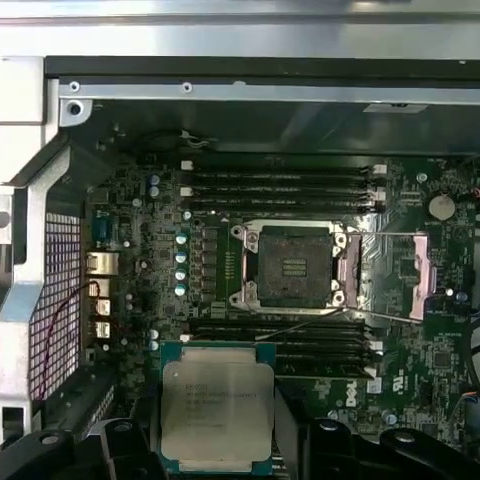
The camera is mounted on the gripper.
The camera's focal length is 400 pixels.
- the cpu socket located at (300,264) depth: 32 cm.
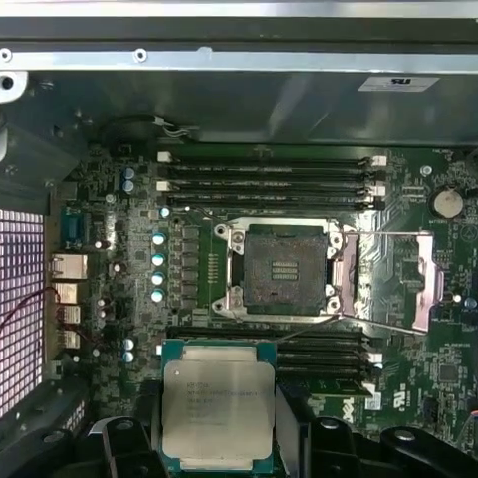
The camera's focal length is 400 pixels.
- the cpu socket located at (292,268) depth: 29 cm.
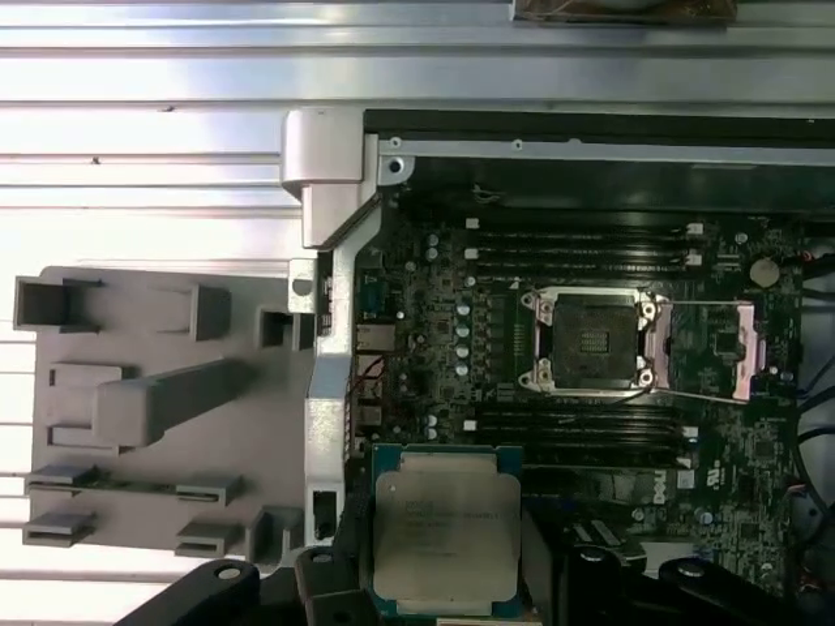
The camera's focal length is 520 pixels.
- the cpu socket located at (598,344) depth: 36 cm.
